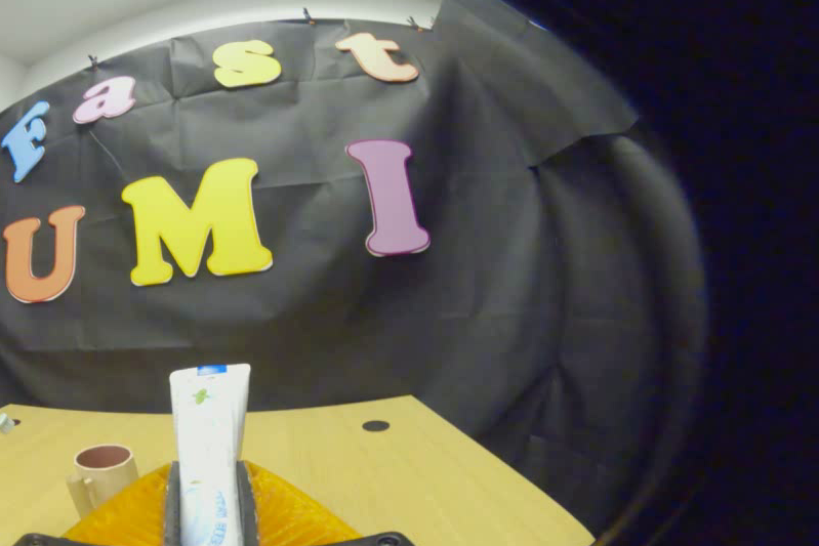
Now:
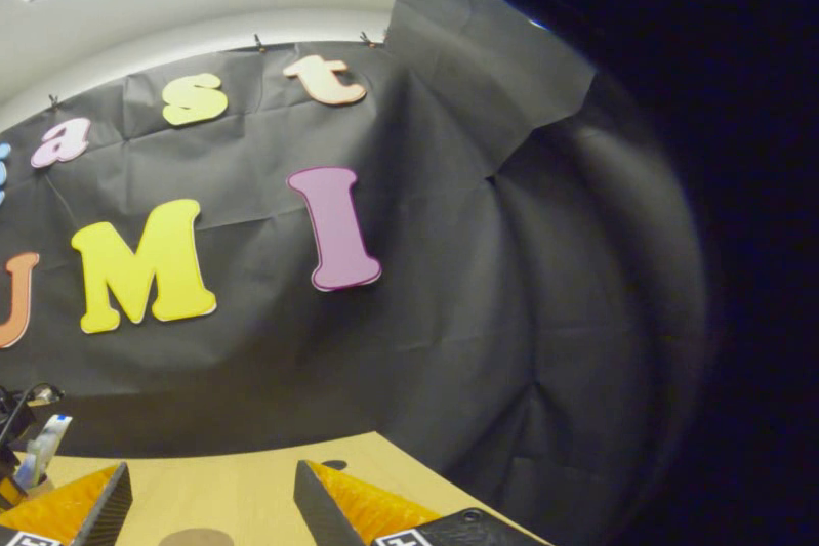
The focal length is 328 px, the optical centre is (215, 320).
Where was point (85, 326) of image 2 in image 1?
[136, 278]
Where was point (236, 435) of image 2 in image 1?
[282, 391]
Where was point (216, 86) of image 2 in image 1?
[268, 53]
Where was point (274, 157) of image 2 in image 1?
[329, 125]
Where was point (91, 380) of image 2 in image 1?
[140, 333]
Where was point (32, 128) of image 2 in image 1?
[71, 86]
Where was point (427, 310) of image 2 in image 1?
[469, 283]
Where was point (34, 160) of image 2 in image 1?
[76, 116]
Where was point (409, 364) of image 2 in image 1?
[449, 332]
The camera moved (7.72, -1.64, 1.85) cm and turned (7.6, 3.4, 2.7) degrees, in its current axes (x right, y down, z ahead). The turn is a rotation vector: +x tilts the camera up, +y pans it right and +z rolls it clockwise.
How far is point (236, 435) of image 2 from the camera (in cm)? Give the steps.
Same point in image 1: (282, 391)
Lens distortion: too large to triangulate
Depth ≈ 69.1 cm
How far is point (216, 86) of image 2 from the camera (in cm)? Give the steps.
Same point in image 1: (268, 53)
Lens distortion: too large to triangulate
Depth ≈ 80.2 cm
